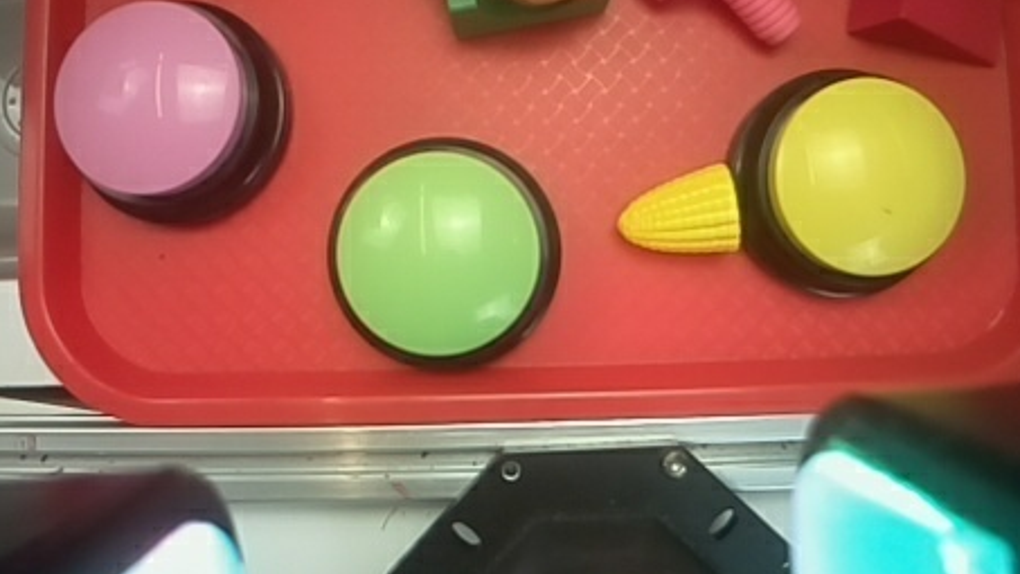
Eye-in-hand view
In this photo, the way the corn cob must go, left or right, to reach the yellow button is right.
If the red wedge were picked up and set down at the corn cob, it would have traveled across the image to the left.
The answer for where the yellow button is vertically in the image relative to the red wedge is down.
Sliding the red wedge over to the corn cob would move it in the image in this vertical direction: down.
